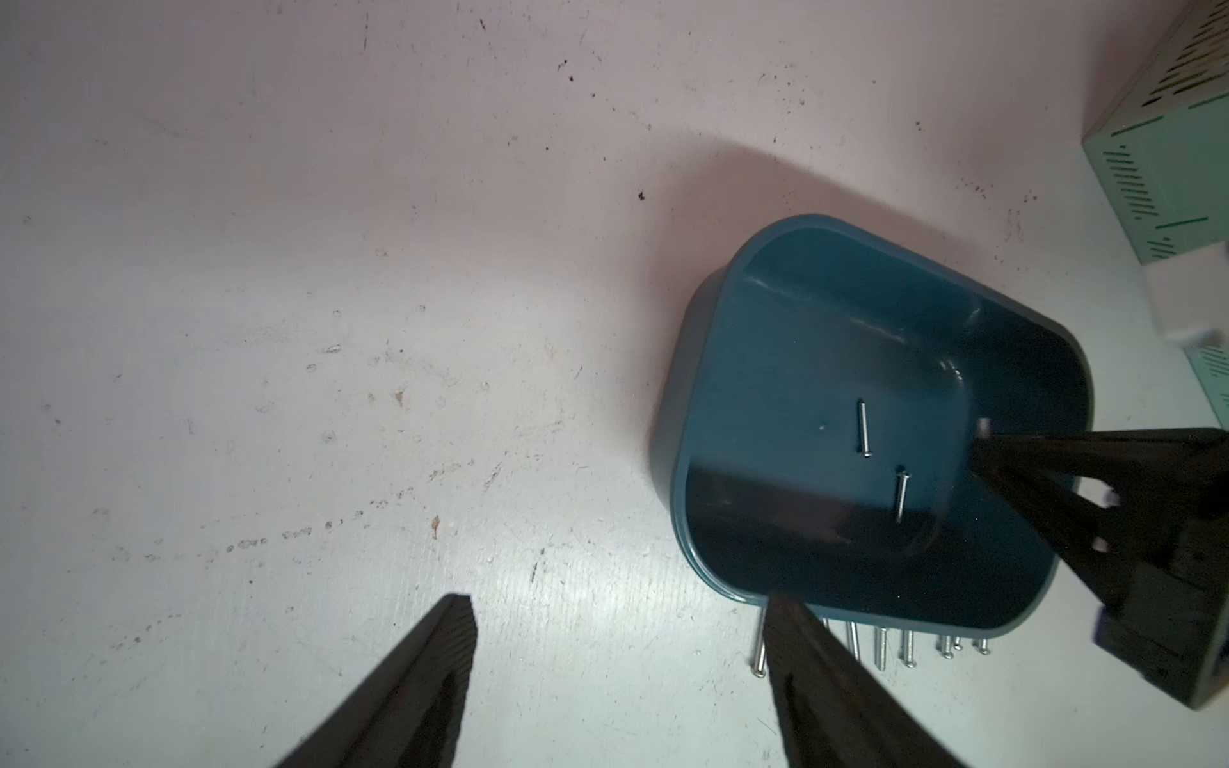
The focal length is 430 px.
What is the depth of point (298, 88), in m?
0.190
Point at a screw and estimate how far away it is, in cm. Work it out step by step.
Pixel: (864, 438)
Edges: (858, 399), (866, 456)
Size in pixels = sqrt((866 - 858)^2 + (456 - 399)^2) = 58 px
Real size ≈ 3.5 cm
Distance = focal length * real size / size in pixels = 430 * 3.5 / 58 = 25.9 cm
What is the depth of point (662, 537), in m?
0.248
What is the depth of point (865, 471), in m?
0.279
